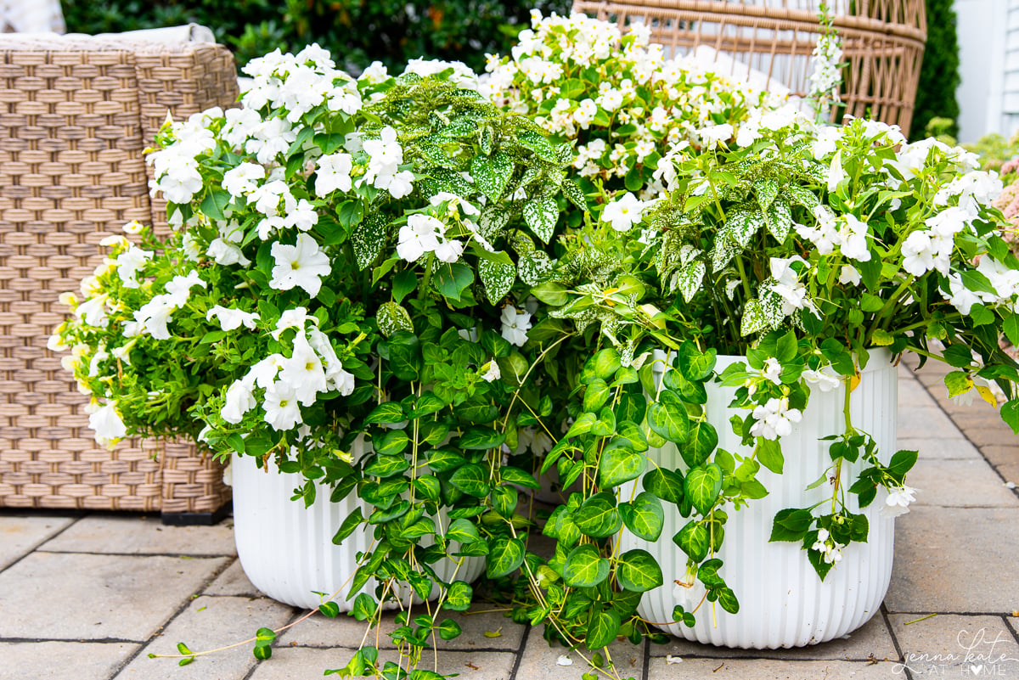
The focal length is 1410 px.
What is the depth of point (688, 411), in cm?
151.4
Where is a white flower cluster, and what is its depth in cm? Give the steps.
Location: (289, 376)
Edge pixels: (230, 423), (329, 342)
Apparent size = √((329 - 230)² + (423 - 342)²) = 128 px
Actual size ≈ 13.5 cm
Depth = focal length × actual size / apparent size = 1410 × 13.5 / 128 = 148.7 cm
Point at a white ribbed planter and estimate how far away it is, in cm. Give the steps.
Location: (785, 564)
Edge pixels: (720, 643), (887, 352)
Apparent size = √((887 - 720)² + (643 - 352)²) = 336 px
Actual size ≈ 37.5 cm
Depth = focal length × actual size / apparent size = 1410 × 37.5 / 336 = 157.4 cm
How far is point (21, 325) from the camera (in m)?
2.048
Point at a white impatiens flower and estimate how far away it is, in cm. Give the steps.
Location: (299, 266)
Edge pixels: (272, 271), (328, 260)
Apparent size = √((328 - 272)² + (271 - 260)²) = 57 px
Actual size ≈ 6.3 cm
Depth = focal length × actual size / apparent size = 1410 × 6.3 / 57 = 155.8 cm
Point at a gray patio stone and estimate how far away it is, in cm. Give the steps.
Location: (824, 650)
Edge pixels: (651, 654), (893, 644)
Apparent size = √((893 - 651)² + (654 - 644)²) = 242 px
Actual size ≈ 28.2 cm
Depth = focal length × actual size / apparent size = 1410 × 28.2 / 242 = 164.3 cm
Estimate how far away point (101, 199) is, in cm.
200.8
